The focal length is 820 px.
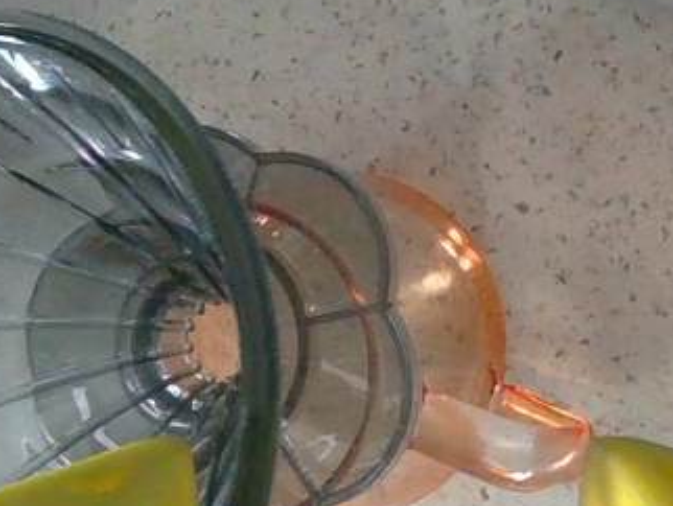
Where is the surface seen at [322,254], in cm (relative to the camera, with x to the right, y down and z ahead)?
(-0.3, 0.0, 17.5)

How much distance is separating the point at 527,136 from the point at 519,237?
3.1cm

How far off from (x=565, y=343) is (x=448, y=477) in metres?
0.054

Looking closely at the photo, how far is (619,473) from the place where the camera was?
3.19 inches

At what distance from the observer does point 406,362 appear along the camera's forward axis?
17.6 centimetres

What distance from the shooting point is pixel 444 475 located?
9.91 inches

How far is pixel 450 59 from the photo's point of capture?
0.259 metres

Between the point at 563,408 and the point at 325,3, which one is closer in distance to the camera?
the point at 563,408

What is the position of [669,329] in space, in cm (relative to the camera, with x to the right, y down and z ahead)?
(9.6, 2.2, 23.4)

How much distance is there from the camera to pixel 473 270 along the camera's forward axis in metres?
0.253

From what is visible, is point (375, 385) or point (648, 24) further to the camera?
point (648, 24)

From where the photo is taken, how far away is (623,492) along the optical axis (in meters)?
0.080

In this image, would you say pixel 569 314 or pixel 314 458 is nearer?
pixel 314 458

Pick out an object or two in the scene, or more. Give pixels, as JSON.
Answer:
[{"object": "orange handle", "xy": [511, 429]}]

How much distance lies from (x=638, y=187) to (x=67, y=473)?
0.643 feet

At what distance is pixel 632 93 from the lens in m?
0.238

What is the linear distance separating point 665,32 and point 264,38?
13.4 cm

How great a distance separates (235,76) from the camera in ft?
0.945
